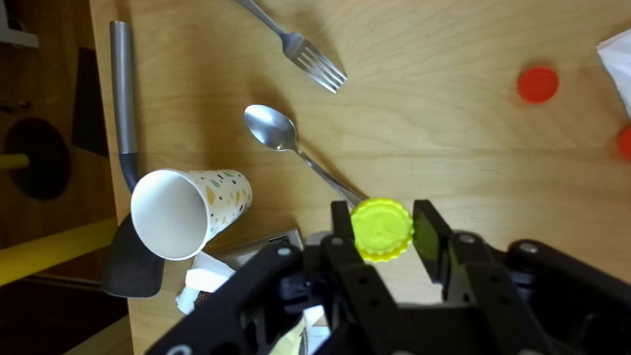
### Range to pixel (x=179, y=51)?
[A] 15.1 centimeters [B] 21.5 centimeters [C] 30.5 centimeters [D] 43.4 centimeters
D

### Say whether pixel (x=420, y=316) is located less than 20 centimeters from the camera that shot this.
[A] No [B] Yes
B

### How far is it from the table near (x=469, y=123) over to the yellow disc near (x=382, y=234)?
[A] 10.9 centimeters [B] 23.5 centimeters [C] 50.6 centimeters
B

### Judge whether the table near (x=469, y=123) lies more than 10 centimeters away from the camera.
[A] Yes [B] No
A

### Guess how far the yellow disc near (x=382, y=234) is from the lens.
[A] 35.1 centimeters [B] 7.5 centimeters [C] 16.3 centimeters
C

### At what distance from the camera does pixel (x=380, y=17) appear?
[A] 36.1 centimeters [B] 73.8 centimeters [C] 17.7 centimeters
A

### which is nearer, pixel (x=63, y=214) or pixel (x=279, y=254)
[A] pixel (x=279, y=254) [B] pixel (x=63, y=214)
A

